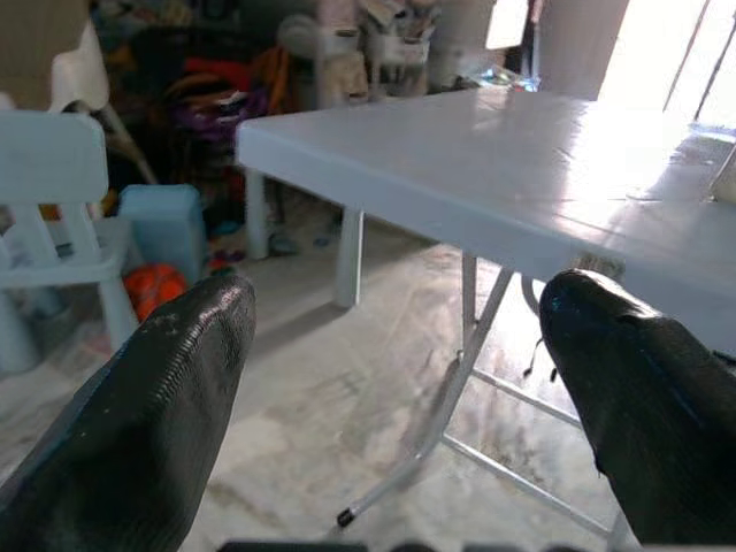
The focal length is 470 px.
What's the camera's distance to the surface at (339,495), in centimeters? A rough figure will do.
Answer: 94 centimeters from the camera.
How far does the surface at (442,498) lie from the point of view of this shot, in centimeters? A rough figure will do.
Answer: Estimated at 95 centimeters.
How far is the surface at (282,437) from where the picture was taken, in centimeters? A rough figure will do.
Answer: Maybe 105 centimeters.
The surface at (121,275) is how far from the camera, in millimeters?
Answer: I'd estimate 1126 millimeters.
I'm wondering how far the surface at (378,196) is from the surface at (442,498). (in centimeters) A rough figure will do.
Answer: Looks like 75 centimeters.
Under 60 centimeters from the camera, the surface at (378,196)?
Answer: Yes.
